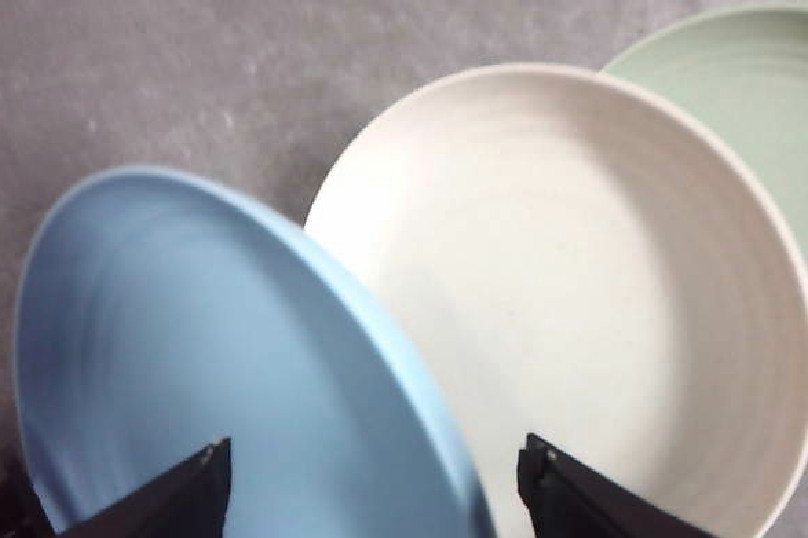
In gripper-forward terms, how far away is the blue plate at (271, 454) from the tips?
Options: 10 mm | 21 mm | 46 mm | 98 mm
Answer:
46 mm
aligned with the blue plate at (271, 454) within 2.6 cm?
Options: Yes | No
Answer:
No
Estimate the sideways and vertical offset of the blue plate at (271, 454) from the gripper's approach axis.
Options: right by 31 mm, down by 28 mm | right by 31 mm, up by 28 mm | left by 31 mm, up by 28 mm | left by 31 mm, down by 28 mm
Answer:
left by 31 mm, down by 28 mm
